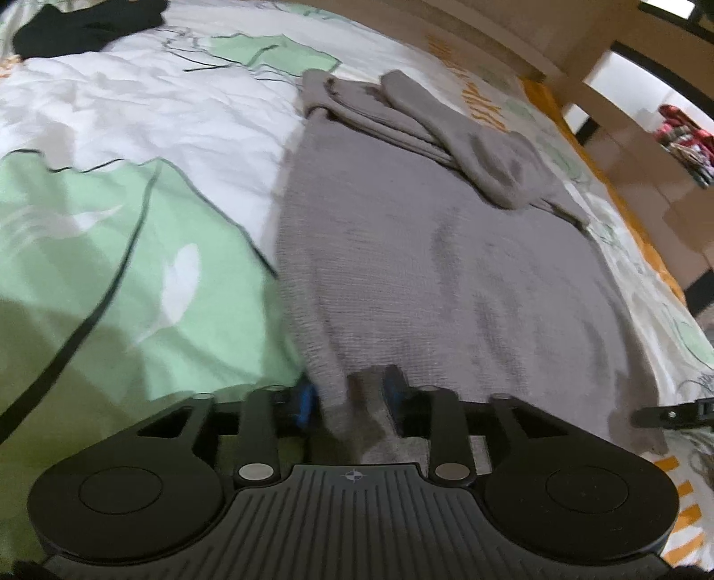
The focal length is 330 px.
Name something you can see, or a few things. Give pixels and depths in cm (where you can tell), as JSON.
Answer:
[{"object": "bed cover", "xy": [133, 133], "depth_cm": 18.4}, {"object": "black garment", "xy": [89, 26]}, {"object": "grey knit sweater", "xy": [424, 267], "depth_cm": 20.8}]

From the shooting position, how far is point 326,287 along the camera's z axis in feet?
0.540

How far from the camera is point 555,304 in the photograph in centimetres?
25.2

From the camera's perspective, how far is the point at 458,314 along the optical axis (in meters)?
0.196

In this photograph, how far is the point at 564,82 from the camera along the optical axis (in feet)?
3.175

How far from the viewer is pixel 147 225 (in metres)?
0.143

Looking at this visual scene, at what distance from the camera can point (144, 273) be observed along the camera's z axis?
0.434 ft

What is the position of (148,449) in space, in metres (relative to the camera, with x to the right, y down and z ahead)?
(-0.047, 0.035, 0.060)

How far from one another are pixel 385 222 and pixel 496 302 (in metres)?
0.095

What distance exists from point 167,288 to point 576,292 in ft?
1.121

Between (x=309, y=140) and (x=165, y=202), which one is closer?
(x=165, y=202)

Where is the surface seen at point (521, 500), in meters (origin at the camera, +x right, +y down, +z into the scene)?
(0.031, 0.038, 0.048)

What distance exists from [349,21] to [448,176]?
0.694 metres

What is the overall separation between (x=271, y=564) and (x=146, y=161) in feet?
0.744

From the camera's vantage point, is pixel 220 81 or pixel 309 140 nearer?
pixel 309 140

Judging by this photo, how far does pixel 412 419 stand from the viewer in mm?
99

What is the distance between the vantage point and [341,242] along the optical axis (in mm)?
191

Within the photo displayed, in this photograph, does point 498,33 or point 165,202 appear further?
point 498,33
